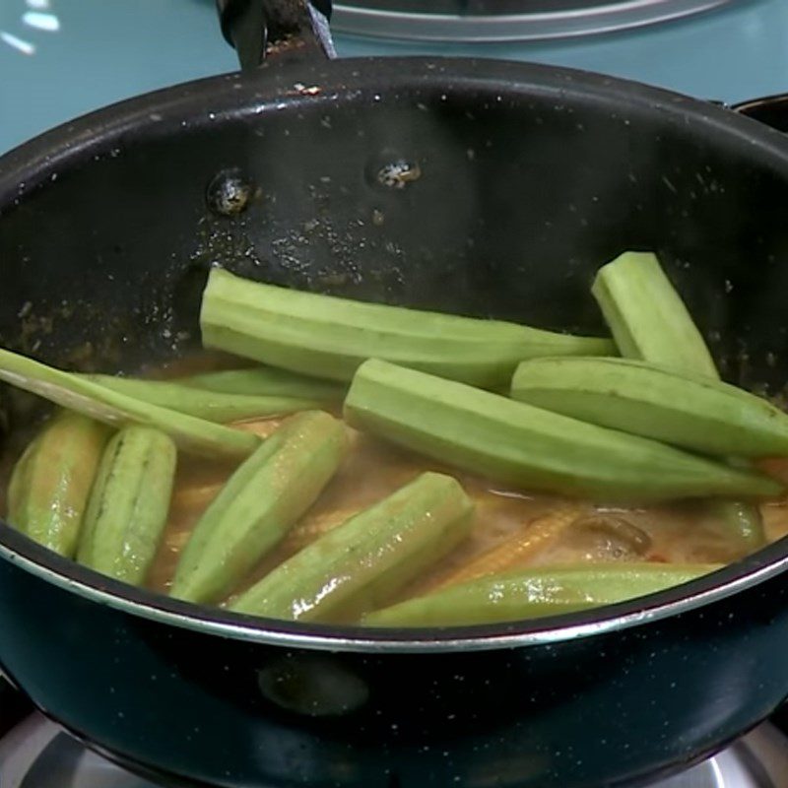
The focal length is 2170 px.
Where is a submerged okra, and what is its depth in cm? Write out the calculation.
Pixel: (533, 442)
Edge pixels: (347, 398), (778, 492)
Size in the image = √((778 − 347)² + (492 − 398)²) = 441 px
Actual size ≈ 12.0 cm
Depth = focal length × actual size ÷ size in the image = 2170 × 12.0 ÷ 441 = 59.0 cm
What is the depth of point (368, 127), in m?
0.622
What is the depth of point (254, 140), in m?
0.617
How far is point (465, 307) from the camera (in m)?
0.659
